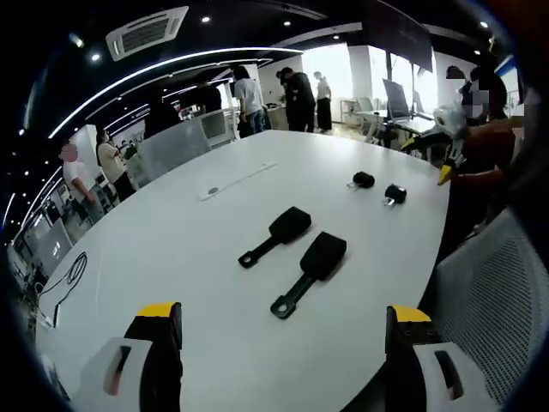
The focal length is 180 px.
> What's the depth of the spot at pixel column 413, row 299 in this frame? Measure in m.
0.198 meters
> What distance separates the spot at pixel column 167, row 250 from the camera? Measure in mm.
354 millimeters
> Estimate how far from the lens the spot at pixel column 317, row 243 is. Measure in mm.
275 millimeters
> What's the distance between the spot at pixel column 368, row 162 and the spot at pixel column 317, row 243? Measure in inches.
16.0 inches
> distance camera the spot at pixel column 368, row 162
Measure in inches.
20.8 inches
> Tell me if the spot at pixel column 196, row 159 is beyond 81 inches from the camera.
no
